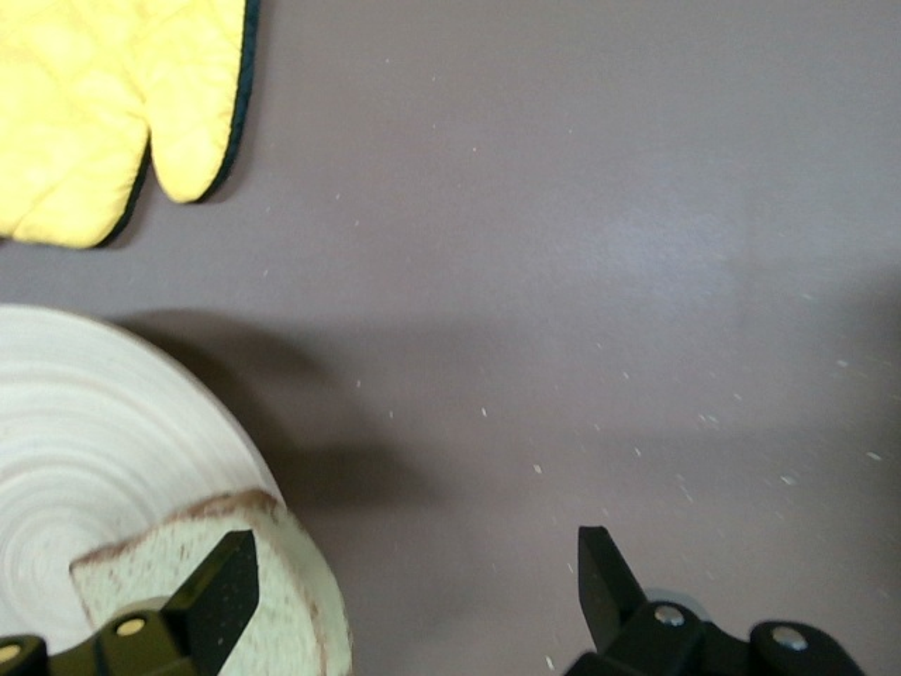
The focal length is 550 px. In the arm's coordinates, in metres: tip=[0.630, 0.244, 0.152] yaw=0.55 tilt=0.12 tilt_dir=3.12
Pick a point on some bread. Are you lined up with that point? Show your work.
Bread: at (296, 634)
Where the gripper would land: (459, 429)
Error right in the picture ≈ -0.051 m
Error up in the picture ≈ -0.050 m
Picture right, in the arm's axes = (cos(yaw), sin(yaw)) = (cos(0.55), sin(0.55)) = (0.853, 0.523)
Picture up, in the arm's axes = (-sin(yaw), cos(yaw)) = (-0.523, 0.853)
Move = error right · picture right + error up · picture up = -0.051 · (0.853, 0.523) + (-0.050) · (-0.523, 0.853) = (-0.017, -0.069) m
Goal = tip + move = (0.630, 0.244) + (-0.017, -0.069) = (0.613, 0.175) m
Distance to move = √((-0.017)² + (-0.069)²) = 0.071 m
Lined up (within 0.02 m)? 0.071 ≥ 0.02, so no
